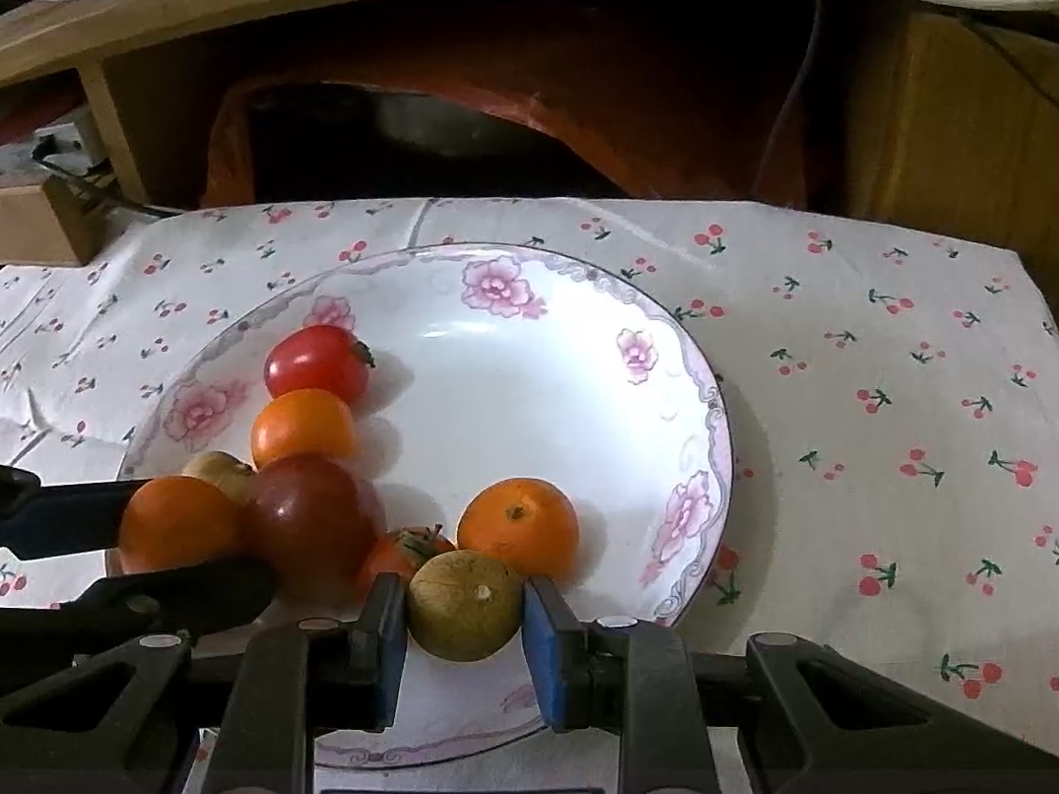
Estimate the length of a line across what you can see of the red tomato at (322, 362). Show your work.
Real span: about 3.6 cm
Edges: (267, 357), (373, 367)
Apparent span = sqrt((373 - 267)^2 + (367 - 357)^2) = 106 px
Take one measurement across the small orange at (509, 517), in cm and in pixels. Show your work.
Real span: about 2.9 cm
Edges: (472, 501), (576, 547)
Apparent span = sqrt((576 - 472)^2 + (547 - 501)^2) = 114 px
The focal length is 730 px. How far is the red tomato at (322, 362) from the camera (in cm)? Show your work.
Depth = focal length * real span / apparent span = 730 * 3.6 / 106 = 24.8 cm
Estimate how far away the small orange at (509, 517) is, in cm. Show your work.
Depth = focal length * real span / apparent span = 730 * 2.9 / 114 = 18.6 cm
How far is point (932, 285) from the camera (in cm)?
25.3
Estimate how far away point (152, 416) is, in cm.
23.2
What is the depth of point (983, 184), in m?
0.26
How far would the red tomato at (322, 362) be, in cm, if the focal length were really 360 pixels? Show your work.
Depth = focal length * real span / apparent span = 360 * 3.6 / 106 = 12.2 cm
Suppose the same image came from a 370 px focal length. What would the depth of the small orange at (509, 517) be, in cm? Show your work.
Depth = focal length * real span / apparent span = 370 * 2.9 / 114 = 9.4 cm
